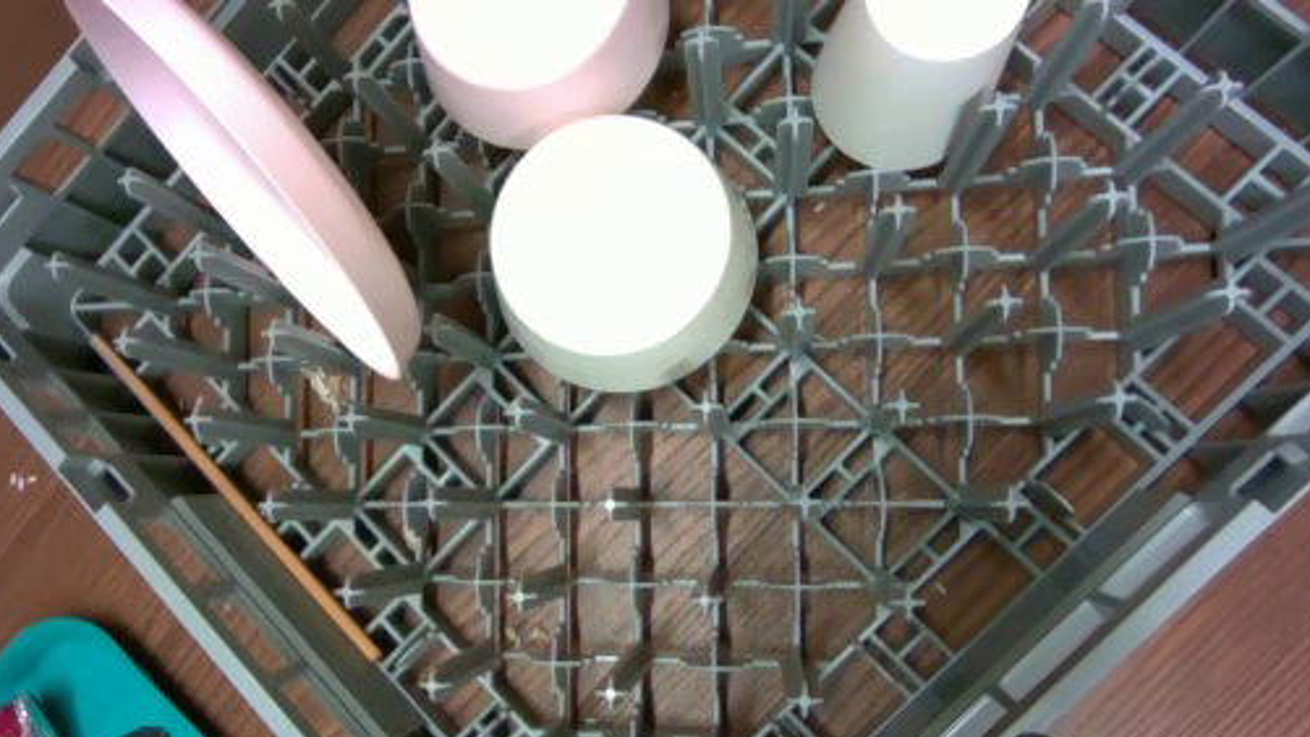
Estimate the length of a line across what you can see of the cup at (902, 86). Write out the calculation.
True size ≈ 7.6 cm
Edges: (811, 86), (994, 86)
Size in pixels = 994 − 811 = 183 px
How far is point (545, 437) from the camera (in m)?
0.411
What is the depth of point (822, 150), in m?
0.405
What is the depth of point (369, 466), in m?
0.442
